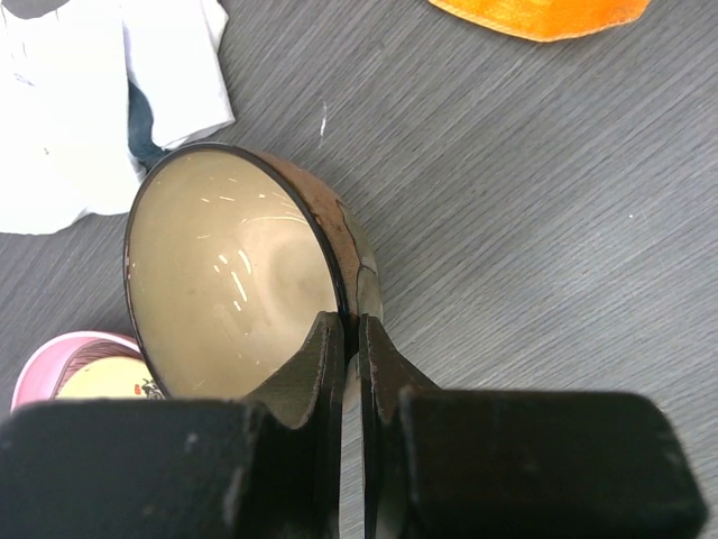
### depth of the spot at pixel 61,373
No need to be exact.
29 centimeters or so.

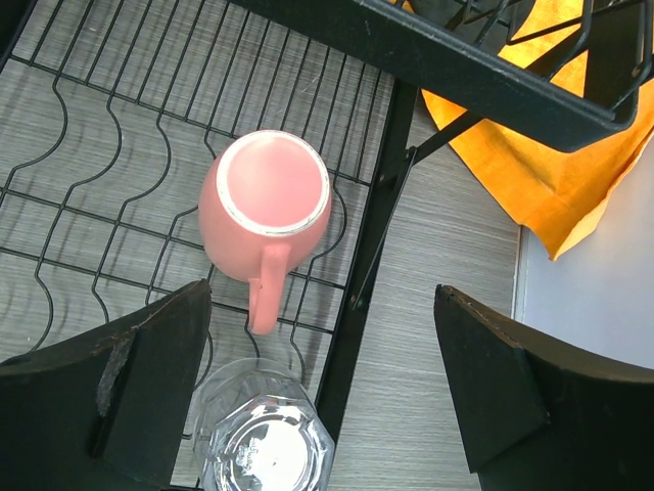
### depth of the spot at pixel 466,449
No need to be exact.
11 centimeters or so.

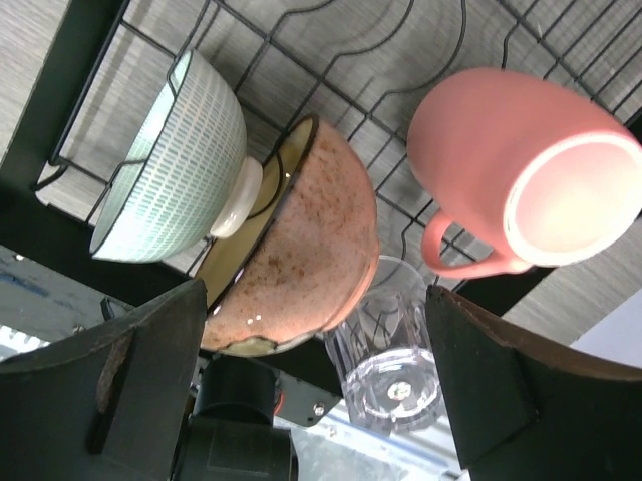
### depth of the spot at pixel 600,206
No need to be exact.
16 centimeters or so.

